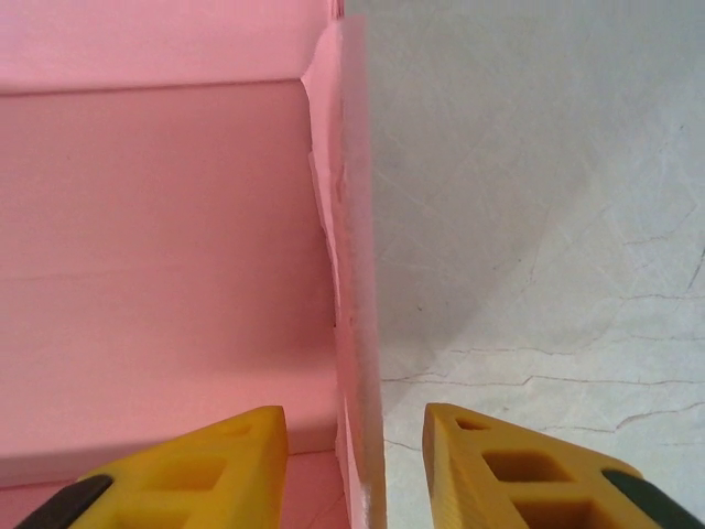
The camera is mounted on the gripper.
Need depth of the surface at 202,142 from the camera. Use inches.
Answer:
4.1 inches or so.
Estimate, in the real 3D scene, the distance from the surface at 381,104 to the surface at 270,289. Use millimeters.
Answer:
About 54 millimeters.
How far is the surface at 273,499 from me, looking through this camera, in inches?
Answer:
About 3.2 inches.
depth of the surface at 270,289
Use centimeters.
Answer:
11.3 centimeters from the camera.
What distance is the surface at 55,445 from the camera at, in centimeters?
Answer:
Maybe 11.6 centimeters.
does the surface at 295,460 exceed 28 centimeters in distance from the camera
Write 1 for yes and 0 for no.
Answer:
0
